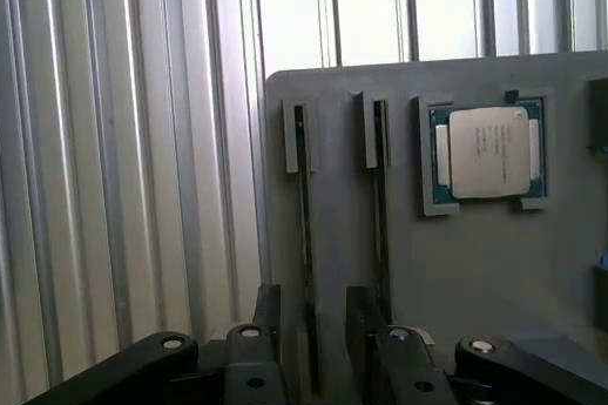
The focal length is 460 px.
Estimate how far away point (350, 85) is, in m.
0.233
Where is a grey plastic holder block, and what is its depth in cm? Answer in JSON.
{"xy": [493, 268], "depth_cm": 23.4}
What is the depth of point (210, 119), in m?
0.243
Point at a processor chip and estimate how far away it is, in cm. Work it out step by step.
Location: (488, 136)
Endpoints: (488, 107), (493, 197)
Apparent size = √((493 − 488)² + (197 − 107)²) = 90 px
Physical size ≈ 4.3 cm
Distance from the camera = focal length × physical size ÷ apparent size = 460 × 4.3 ÷ 90 = 22.0 cm
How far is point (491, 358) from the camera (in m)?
0.096
